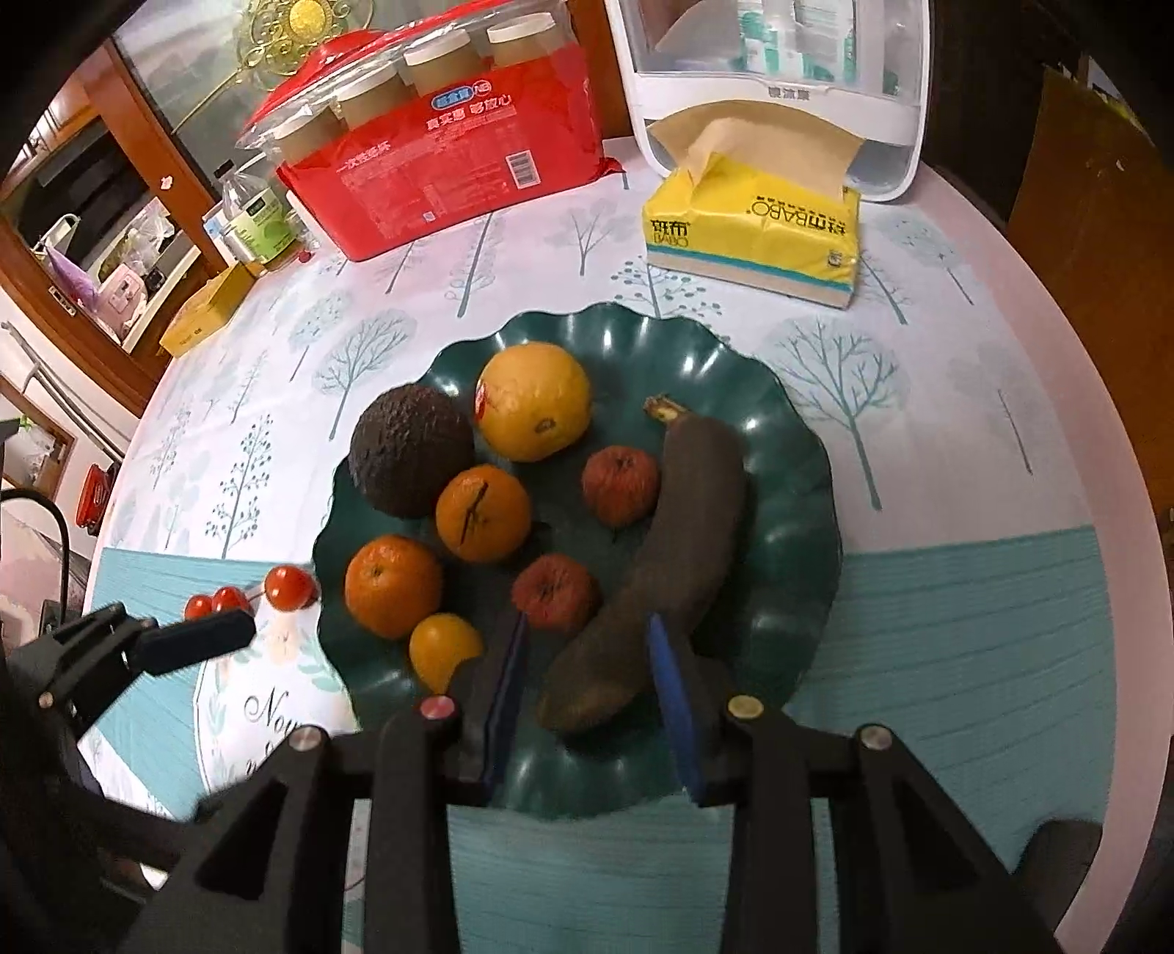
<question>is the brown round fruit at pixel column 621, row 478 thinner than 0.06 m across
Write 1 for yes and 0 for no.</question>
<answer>1</answer>
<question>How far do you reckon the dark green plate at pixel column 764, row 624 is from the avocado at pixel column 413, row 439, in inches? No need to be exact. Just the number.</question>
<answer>6</answer>
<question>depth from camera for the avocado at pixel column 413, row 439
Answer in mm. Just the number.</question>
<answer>175</answer>
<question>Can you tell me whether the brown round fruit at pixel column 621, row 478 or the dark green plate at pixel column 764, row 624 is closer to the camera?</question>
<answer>dark green plate</answer>
